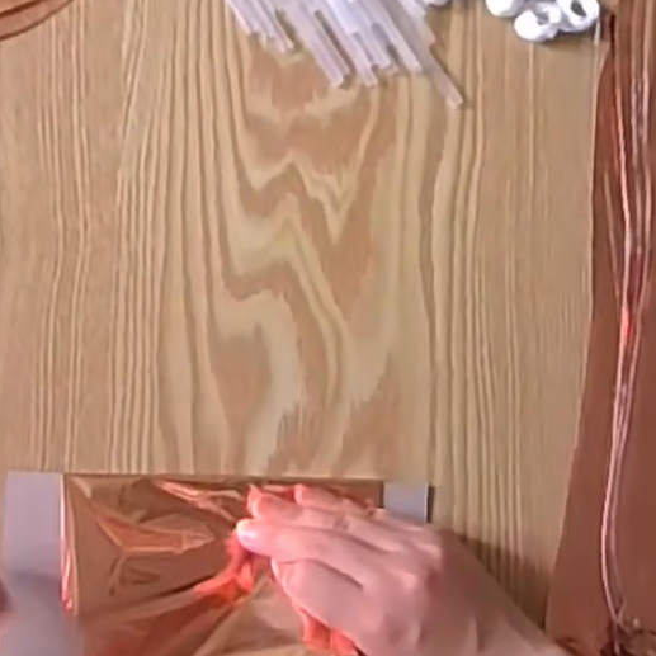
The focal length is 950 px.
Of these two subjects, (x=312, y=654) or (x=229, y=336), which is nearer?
(x=312, y=654)

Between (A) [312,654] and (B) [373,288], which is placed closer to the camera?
(A) [312,654]

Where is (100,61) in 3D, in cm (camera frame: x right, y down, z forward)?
(-10.6, -12.4, 44.5)

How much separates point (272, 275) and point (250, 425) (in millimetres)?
71

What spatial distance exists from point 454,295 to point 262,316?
9.5cm

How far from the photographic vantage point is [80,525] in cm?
40.5

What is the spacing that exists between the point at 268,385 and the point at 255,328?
27 mm

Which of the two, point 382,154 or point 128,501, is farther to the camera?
point 382,154

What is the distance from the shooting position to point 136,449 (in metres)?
0.435

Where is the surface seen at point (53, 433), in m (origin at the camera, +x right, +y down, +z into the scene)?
(-0.125, 0.048, 0.429)

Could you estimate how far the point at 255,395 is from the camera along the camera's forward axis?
44.5cm

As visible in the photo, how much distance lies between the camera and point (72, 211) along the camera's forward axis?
0.437m

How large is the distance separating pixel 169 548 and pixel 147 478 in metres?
0.035

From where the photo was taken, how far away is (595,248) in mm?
480

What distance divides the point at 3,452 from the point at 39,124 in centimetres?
15.1

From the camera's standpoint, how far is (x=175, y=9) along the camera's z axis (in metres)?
0.453

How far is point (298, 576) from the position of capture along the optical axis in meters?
0.396

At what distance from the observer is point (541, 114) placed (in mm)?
480

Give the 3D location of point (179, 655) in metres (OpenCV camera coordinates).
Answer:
(-0.065, 0.143, 0.408)

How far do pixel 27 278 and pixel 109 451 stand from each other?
0.287 feet

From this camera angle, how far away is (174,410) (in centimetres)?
43.9
